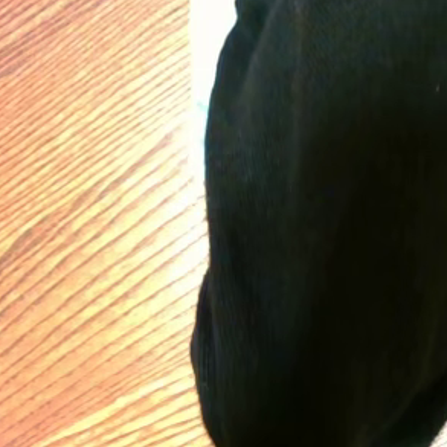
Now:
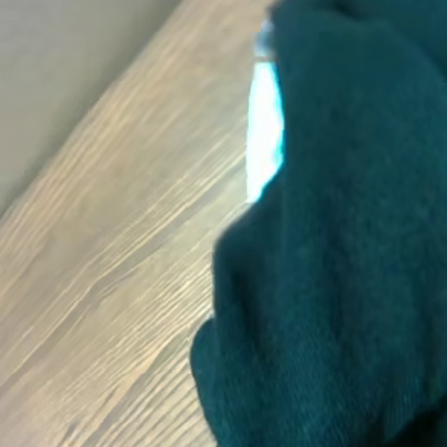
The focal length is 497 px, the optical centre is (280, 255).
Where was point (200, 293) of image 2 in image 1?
[92, 149]
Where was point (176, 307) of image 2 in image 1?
[46, 169]
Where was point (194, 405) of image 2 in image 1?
[77, 319]
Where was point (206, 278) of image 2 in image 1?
[105, 125]
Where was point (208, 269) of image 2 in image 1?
[107, 110]
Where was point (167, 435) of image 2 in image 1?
[28, 363]
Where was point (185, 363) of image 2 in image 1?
[61, 259]
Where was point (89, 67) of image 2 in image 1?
out of view
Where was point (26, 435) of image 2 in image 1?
out of view
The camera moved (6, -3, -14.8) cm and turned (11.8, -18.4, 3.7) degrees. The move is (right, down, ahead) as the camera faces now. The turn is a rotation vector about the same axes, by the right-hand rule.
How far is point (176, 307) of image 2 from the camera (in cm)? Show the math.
Same point in image 1: (46, 169)
Lens distortion: small
With the camera's turn undone = (46, 169) rotated by (-11.8, 18.4, -3.7) degrees = (221, 285)
Parallax in x = 221 − 176 = 45 px
Pixels from centre = 221 − 280 = -59 px
Depth = (focal length × move right − pixels from centre × move ahead) / parallax = (497 × 6 − (-59) × (-14.8)) / 45 = (2982 − 873.2) / 45 = 2108.8 / 45 = 46.9 cm
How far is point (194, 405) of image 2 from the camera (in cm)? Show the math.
Same point in image 1: (77, 319)
Lens distortion: small
With the camera's turn undone = (77, 319) rotated by (-11.8, 18.4, -3.7) degrees = (249, 427)
Parallax in x = 249 − 194 = 55 px
Pixels from centre = 249 − 280 = -31 px
Depth = (focal length × move right − pixels from centre × move ahead) / parallax = (497 × 6 − (-31) × (-14.8)) / 55 = (2982 − 458.8) / 55 = 2523.2 / 55 = 45.9 cm
